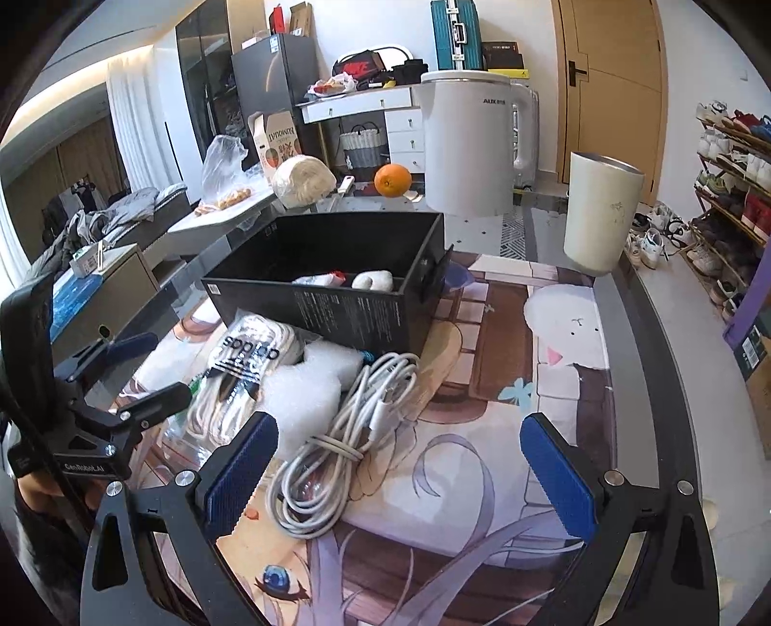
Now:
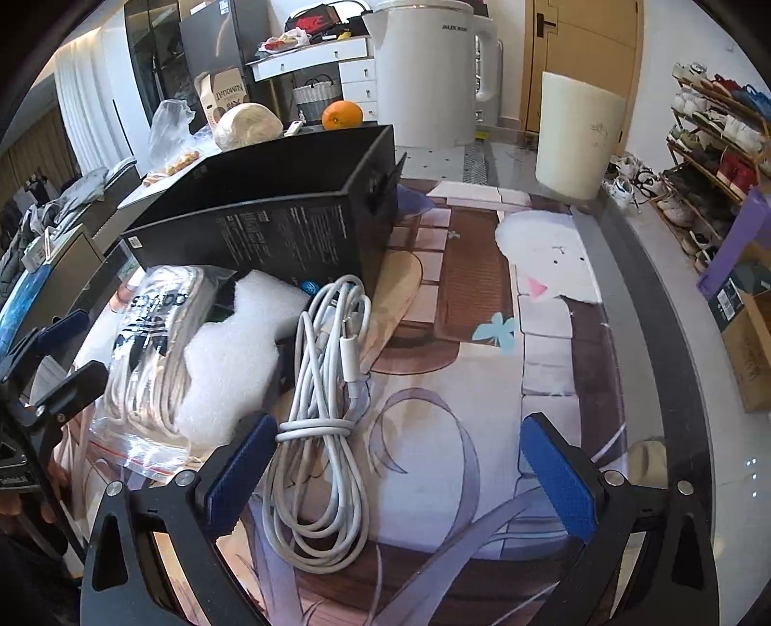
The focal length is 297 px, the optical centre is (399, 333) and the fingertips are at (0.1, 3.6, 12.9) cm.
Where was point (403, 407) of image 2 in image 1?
[440, 448]
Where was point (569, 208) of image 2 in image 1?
[591, 280]
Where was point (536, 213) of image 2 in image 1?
[561, 286]
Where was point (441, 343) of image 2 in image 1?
[473, 401]
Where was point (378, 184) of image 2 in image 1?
[428, 272]
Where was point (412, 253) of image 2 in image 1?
[454, 324]
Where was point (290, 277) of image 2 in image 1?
[351, 345]
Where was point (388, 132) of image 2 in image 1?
[439, 222]
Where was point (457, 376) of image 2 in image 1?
[484, 427]
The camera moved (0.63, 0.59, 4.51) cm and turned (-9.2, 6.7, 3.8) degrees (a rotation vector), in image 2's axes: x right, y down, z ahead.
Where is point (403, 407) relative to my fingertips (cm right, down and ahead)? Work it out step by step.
Same point in image 1: (440, 448)
Lens distortion: too large to triangulate
Estimated depth: about 13.2 cm
Right of the camera = (x - centre x) * depth / focal length = (403 - 399) * 13.2 / 297 = 0.2 cm
Down from the camera = (y - centre y) * depth / focal length = (407 - 333) * 13.2 / 297 = 3.3 cm
Offset = (right, down, depth) - fingertips = (0.2, 3.3, 13.2) - (0.1, 3.6, 12.9) = (0.1, -0.3, 0.3) cm
Between the fingers? yes
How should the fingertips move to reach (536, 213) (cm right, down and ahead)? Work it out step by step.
Same point in image 1: (561, 286)
Lens distortion: too large to triangulate
Estimated depth: about 22.6 cm
Right of the camera: about 12.0 cm
Down from the camera: about -10.7 cm
Offset = (right, down, depth) - fingertips = (12.0, -10.7, 22.6) - (0.1, 3.6, 12.9) = (11.9, -14.3, 9.7) cm
Between the fingers? no
